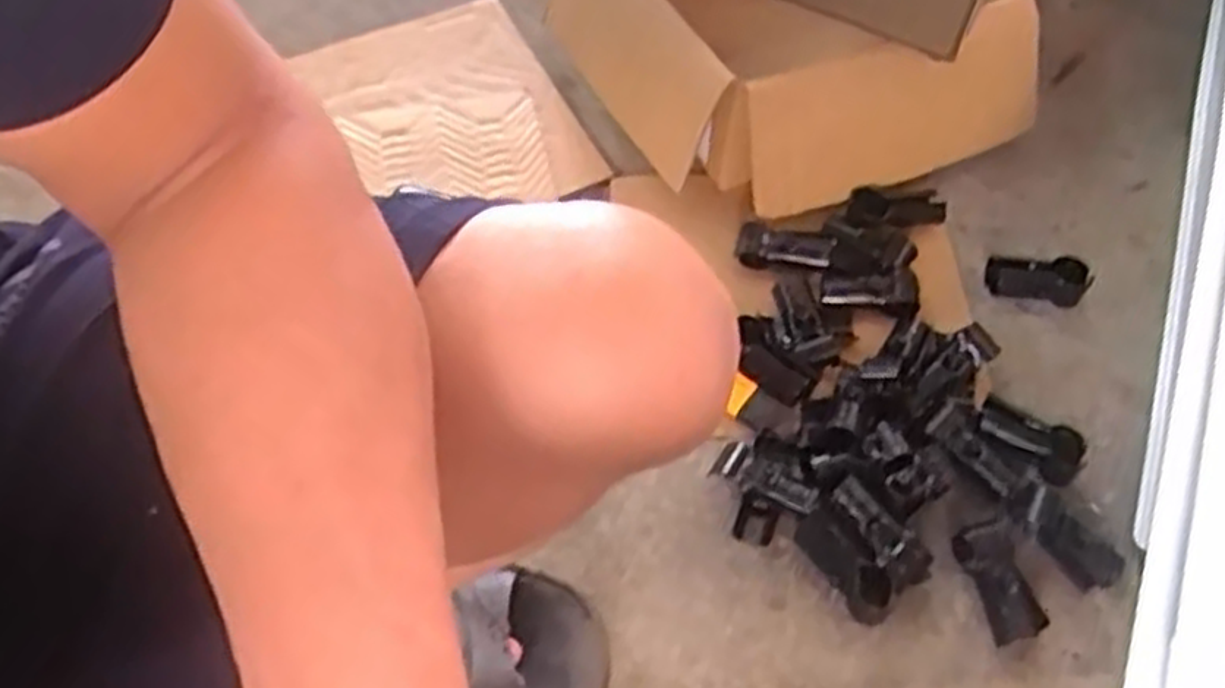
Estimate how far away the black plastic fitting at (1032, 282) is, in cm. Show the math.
Opposite edges: (983, 282), (1091, 282)
Real span ≈ 9.2 cm
Apparent span = 1091 − 983 = 108 px
Focal length ≈ 1050 px
Depth = focal length × real span ÷ apparent span = 1050 × 9.2 ÷ 108 = 89.4 cm
